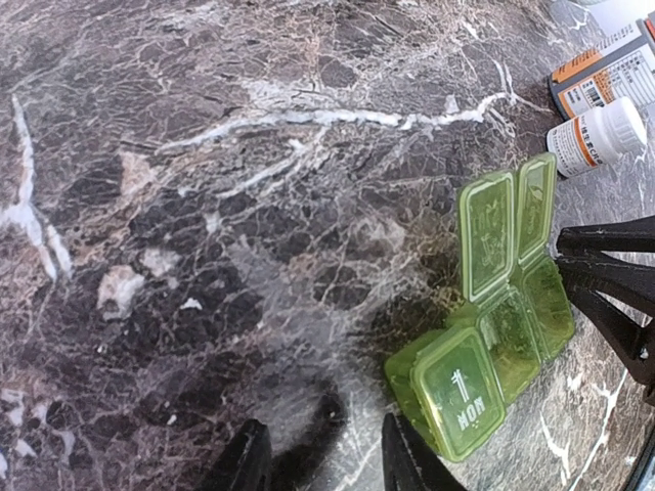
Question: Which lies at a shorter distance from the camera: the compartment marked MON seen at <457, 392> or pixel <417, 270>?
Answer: the compartment marked MON seen at <457, 392>

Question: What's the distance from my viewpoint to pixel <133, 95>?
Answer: 10.0 centimetres

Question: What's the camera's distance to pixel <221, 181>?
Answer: 10.6 centimetres

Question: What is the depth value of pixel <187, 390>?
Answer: 9.2 centimetres

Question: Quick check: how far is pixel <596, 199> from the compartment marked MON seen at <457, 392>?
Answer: 19.5 centimetres

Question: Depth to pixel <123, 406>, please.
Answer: 8.4 centimetres

